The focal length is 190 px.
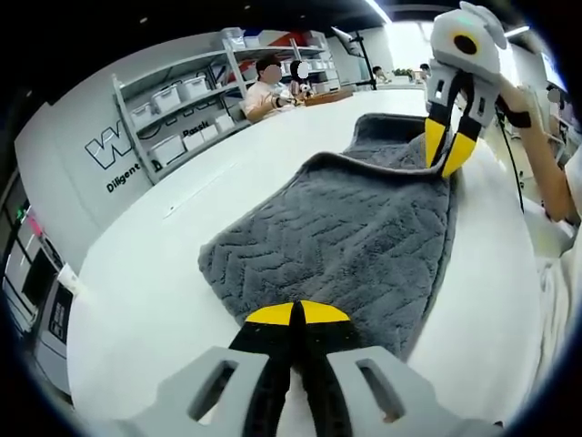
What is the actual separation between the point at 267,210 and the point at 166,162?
2286mm

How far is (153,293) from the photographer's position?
179mm

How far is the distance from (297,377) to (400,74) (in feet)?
14.85

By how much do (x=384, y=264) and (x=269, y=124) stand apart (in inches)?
39.51

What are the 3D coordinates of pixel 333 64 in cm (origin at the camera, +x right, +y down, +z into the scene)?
(95.5, -379.1, 351.8)

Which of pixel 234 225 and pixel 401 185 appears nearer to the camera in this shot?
pixel 401 185

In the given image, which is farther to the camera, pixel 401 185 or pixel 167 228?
pixel 167 228

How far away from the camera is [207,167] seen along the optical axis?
58.7 centimetres

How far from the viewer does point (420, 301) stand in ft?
0.28

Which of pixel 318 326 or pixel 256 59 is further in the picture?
pixel 256 59

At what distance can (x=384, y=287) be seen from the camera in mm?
103

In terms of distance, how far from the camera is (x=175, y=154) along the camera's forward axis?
1.89 m

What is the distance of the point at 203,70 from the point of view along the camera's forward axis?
2073mm

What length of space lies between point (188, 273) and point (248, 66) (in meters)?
3.72

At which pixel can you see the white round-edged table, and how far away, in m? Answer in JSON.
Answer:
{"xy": [163, 282], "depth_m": 0.191}

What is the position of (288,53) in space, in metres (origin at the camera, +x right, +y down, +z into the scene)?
(-0.114, -3.299, 2.773)

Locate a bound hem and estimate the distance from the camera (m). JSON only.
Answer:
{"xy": [382, 169], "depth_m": 0.166}

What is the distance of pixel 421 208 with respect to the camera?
0.413ft

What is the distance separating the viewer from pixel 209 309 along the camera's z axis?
146 millimetres
